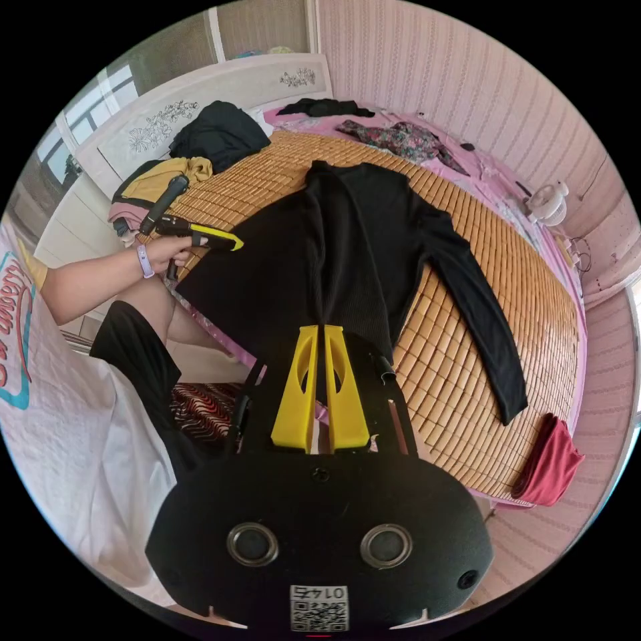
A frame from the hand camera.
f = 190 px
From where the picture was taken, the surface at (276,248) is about 33.7 centimeters away.
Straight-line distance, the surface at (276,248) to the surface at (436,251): 32.8 centimeters.
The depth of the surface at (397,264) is 32.6 centimeters.
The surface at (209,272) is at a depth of 32.8 centimeters.
